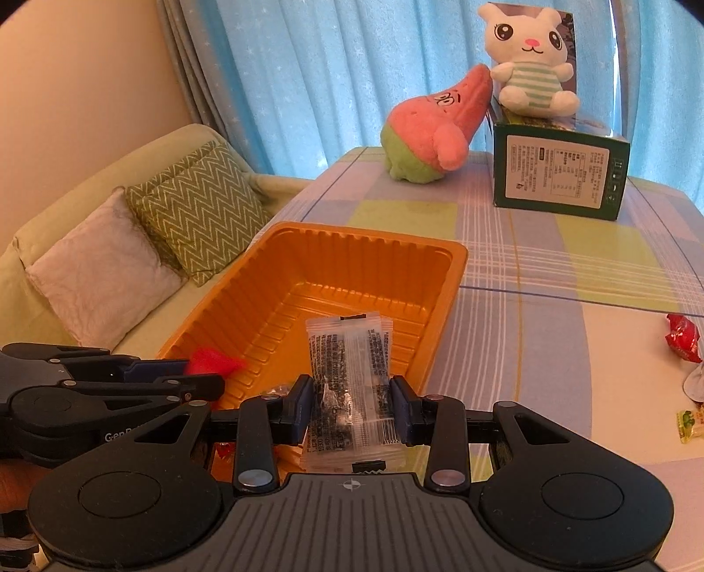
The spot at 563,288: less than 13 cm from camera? no
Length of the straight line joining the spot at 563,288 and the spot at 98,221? 117.9 cm
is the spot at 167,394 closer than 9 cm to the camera no
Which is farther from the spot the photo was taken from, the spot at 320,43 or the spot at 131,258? the spot at 131,258
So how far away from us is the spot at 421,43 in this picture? 60.8 cm
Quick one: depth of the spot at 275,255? 35.4 cm
